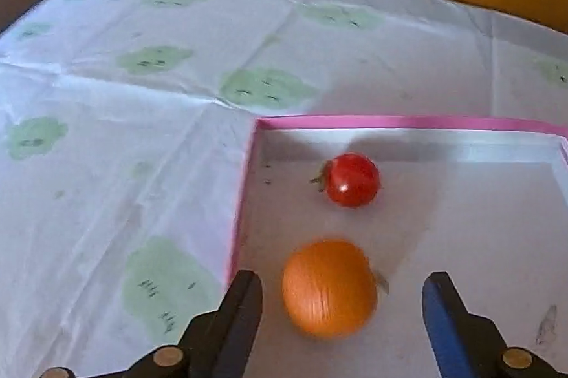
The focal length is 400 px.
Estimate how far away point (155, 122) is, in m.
0.241
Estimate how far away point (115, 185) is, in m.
0.207
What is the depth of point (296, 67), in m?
0.279
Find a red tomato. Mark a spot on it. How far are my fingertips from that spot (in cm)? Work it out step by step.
Where the fingertips would meet: pixel (339, 278), depth ~ 13.1 cm
Red tomato: pixel (349, 178), depth ~ 19.0 cm
Forward = object depth - fingertip depth = 19.0 - 13.1 = 5.9 cm
Right of the fingertips ~ 0.4 cm
Down from the fingertips ~ -3.4 cm
Straight-line distance = sqrt(forward**2 + right**2 + down**2) = sqrt(5.9**2 + 0.4**2 + (-3.4)**2) = 6.8 cm
